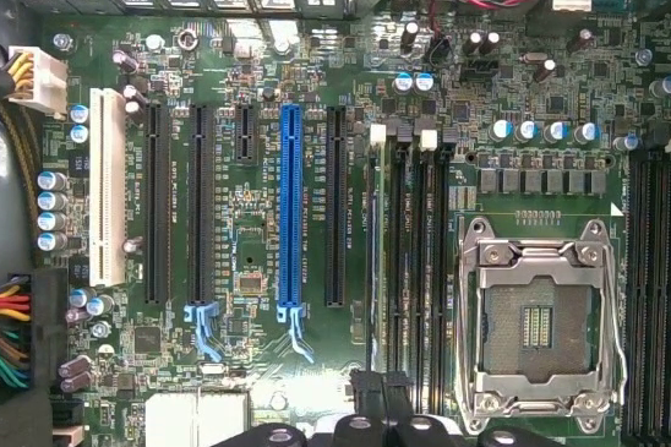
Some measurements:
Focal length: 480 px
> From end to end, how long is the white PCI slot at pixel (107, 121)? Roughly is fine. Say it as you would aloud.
eight centimetres
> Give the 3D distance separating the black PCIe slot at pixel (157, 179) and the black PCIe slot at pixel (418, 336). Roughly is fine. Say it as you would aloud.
fourteen centimetres
